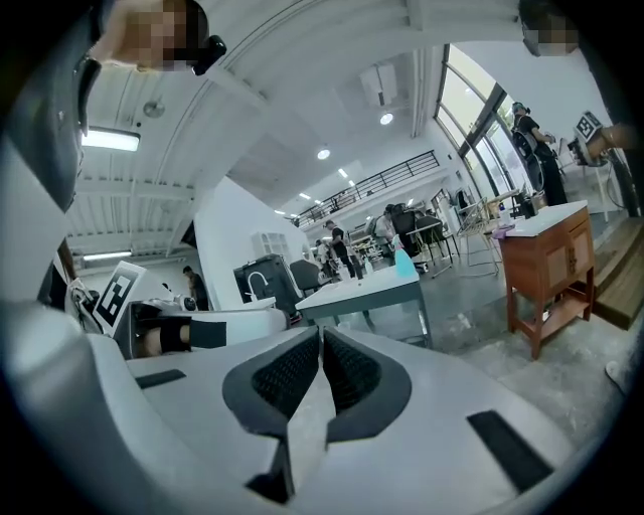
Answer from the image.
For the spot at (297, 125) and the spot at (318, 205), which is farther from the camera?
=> That would be the spot at (318, 205).
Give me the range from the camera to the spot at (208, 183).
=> Depth: 1.93m.
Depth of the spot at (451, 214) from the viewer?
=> About 4.67m from the camera.
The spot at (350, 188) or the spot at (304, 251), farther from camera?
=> The spot at (350, 188), it's more distant.
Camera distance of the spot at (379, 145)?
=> The spot at (379, 145) sits about 5.67m away.
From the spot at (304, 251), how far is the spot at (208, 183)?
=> Straight line: 3.85m.
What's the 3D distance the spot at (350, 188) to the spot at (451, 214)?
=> They're about 4.38m apart.
